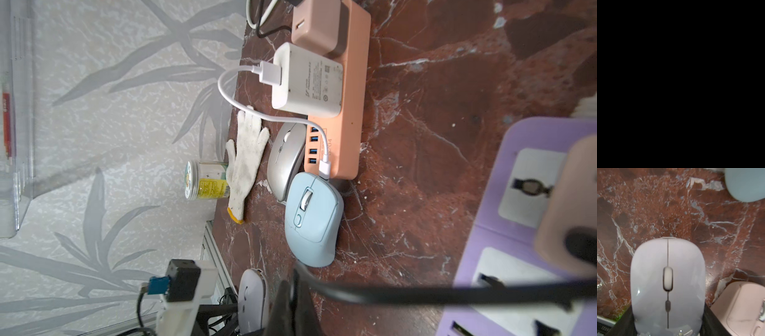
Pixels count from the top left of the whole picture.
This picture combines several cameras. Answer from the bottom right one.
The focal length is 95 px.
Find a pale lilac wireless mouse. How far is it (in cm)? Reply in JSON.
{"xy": [668, 284], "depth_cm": 6.3}
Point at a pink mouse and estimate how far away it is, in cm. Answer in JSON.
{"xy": [745, 306], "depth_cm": 9.8}
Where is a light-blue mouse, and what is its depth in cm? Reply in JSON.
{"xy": [760, 182], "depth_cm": 7.1}
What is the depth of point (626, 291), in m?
0.136
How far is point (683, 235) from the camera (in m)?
0.110
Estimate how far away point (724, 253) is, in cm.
11.2
